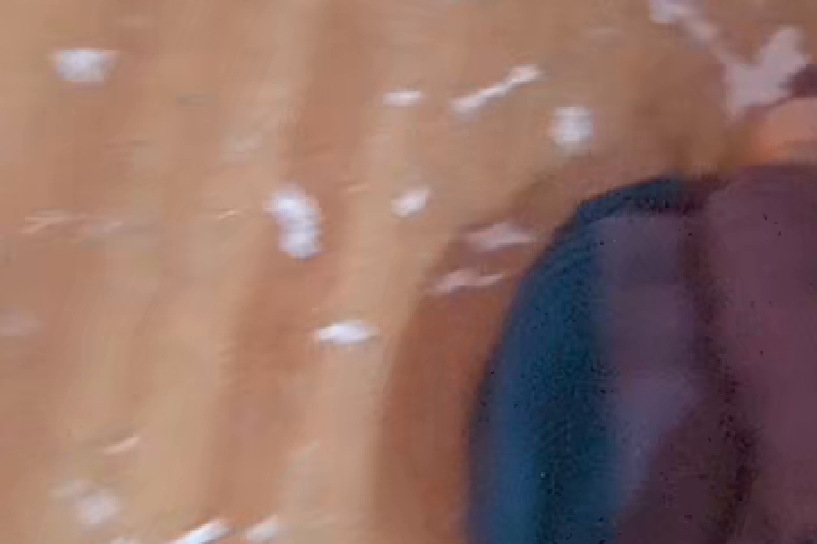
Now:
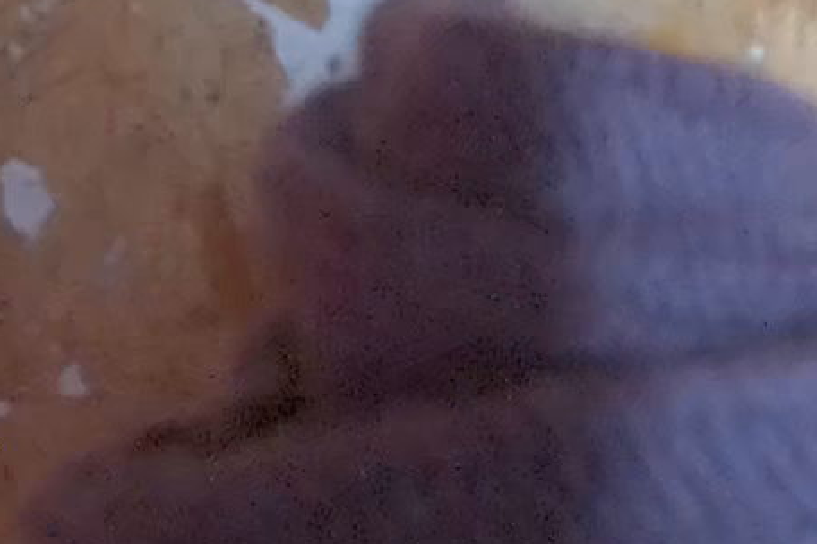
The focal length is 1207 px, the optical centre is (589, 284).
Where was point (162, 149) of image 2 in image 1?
[653, 114]
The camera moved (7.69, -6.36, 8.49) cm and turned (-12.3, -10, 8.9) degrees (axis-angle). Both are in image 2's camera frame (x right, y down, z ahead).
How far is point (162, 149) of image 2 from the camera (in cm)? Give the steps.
In image 1: (653, 114)
Lens distortion: small, but non-square pixels can throw off triangulation
Depth by eye ≈ 10.9 cm
